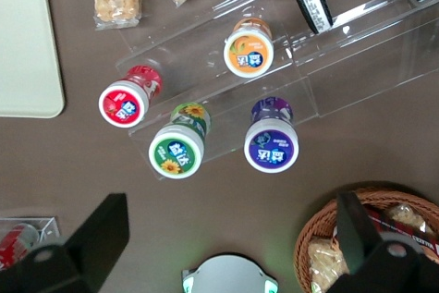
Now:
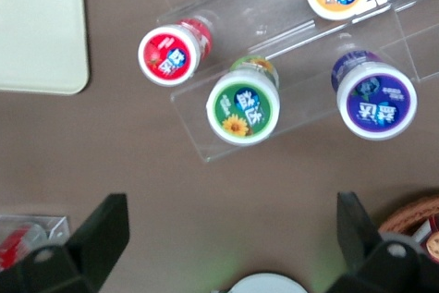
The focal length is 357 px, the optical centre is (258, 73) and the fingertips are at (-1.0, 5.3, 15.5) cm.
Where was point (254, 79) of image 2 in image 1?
[182, 134]
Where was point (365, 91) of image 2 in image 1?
[261, 141]
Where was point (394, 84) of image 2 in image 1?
[281, 137]
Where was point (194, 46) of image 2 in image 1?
[142, 98]
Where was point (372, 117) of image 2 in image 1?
[268, 159]
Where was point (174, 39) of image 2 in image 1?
[125, 94]
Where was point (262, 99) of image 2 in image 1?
[188, 148]
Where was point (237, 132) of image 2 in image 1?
[172, 171]
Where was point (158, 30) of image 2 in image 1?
[113, 87]
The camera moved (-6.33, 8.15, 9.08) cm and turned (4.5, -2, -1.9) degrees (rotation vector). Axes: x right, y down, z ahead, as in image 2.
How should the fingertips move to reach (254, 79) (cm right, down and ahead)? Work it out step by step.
Match in image 1: (182, 134)
Lens distortion: small
Corrected for the turn = (182, 134) rotated by (-4.5, 2, 1.9) degrees = (191, 160)
Parallax in y = 160 - 79 = 81 px
Pixels from centre = 160 - 73 = 87 px
Depth = (focal length · move down - pixels from centre · move ahead) / parallax = (357 · 8.15 - 87 · 9.08) / 81 = (2909.55 - 789.96) / 81 = 2119.59 / 81 = 26.2 cm
Right of the camera = (x - centre x) · depth / focal length = (254 - 258) · 26.2 / 357 = -0.3 cm
Down from the camera = (y - centre y) · depth / focal length = (79 - 73) · 26.2 / 357 = 0.4 cm
From the fingertips = (right, down, depth) - fingertips = (-0.3, 0.4, 26.2) - (-1.0, 5.3, 15.5) = (0.7, -4.9, 10.7) cm
Between the fingers? no
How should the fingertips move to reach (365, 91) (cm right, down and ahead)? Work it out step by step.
Match in image 1: (261, 141)
Lens distortion: small
Corrected for the turn = (261, 141) rotated by (-4.5, 2, 1.9) degrees = (271, 171)
Parallax in x = 271 - 365 = -94 px
Pixels from centre = 271 - 258 = 13 px
Depth = (focal length · move right - pixels from centre · move ahead) / parallax = (357 · (-6.33) - 13 · 9.08) / (-94) = (-2259.81 - 118.04) / (-94) = -2377.85 / (-94) = 25.3 cm
Right of the camera = (x - centre x) · depth / focal length = (365 - 258) · 25.3 / 357 = 7.6 cm
Down from the camera = (y - centre y) · depth / focal length = (91 - 73) · 25.3 / 357 = 1.3 cm
From the fingertips = (right, down, depth) - fingertips = (7.6, 1.3, 25.3) - (-1.0, 5.3, 15.5) = (8.6, -4.0, 9.8) cm
Between the fingers? no
